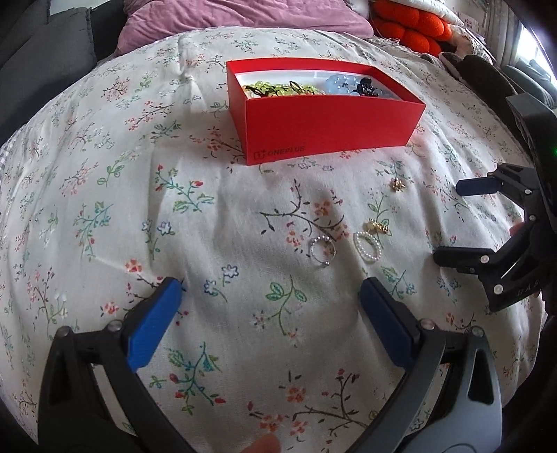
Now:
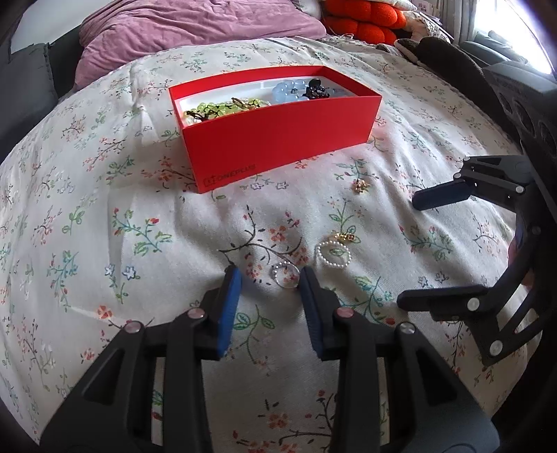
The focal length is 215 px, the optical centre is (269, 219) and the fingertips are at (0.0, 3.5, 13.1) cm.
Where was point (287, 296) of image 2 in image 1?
[323, 270]
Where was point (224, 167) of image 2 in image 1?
[276, 144]
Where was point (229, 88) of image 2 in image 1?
[285, 72]
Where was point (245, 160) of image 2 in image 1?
[296, 141]
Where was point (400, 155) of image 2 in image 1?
[435, 162]
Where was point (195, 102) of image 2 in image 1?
[251, 79]
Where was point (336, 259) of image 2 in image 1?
[370, 247]
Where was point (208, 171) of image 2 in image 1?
[259, 145]
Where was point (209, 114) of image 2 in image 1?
[269, 91]
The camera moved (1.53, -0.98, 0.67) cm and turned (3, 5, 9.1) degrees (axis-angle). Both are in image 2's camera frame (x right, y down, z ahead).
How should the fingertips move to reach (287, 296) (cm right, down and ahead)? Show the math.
Match in image 1: (323, 270)
Lens distortion: small
Without the rotation = (323, 270) rotated by (-3, -5, -9.1) degrees = (312, 273)
Disparity in x = 312 - 287 = 25 px
Pixels from centre = 312 - 269 = 43 px
Depth = (focal length × move right - pixels from centre × move ahead) / disparity = (215 × 1.53 - 43 × 0.67) / 25 = (328.95 - 28.81) / 25 = 300.14 / 25 = 12.0 cm
Right of the camera ≈ 1.1 cm
Down from the camera ≈ 4.5 cm
From the fingertips = (right, down, depth) - fingertips = (1.1, 4.5, 12.0) - (0.0, 3.5, 13.1) = (1.1, 1.0, -1.1) cm
Between the fingers? yes
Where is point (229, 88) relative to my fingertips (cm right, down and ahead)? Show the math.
Match in image 1: (285, 72)
Lens distortion: too large to triangulate
Depth by eye ≈ 17.6 cm
Right of the camera ≈ -3.8 cm
Down from the camera ≈ -12.5 cm
From the fingertips = (right, down, depth) - fingertips = (-3.8, -12.5, 17.6) - (0.0, 3.5, 13.1) = (-3.8, -16.0, 4.5) cm
Between the fingers? no
